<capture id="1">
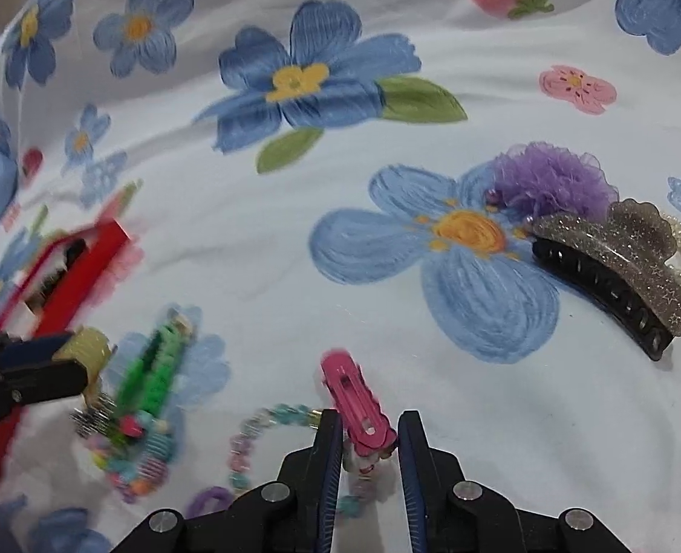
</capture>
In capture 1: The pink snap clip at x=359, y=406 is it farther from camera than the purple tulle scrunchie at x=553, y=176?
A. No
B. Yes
A

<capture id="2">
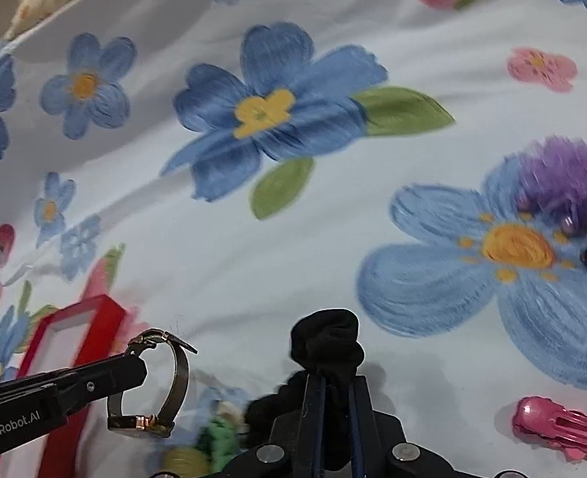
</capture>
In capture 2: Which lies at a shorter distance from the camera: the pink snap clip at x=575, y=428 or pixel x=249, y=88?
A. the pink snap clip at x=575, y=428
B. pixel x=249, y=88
A

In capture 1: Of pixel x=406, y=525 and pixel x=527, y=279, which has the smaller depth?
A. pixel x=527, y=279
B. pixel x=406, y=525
B

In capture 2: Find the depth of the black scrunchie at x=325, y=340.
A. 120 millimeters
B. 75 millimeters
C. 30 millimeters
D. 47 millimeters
A

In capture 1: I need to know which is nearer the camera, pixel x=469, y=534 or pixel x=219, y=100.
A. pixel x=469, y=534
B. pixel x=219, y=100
A

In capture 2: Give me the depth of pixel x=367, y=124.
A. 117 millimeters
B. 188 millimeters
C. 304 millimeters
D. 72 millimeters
C

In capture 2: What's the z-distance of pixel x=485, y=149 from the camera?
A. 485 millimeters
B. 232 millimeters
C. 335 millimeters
B

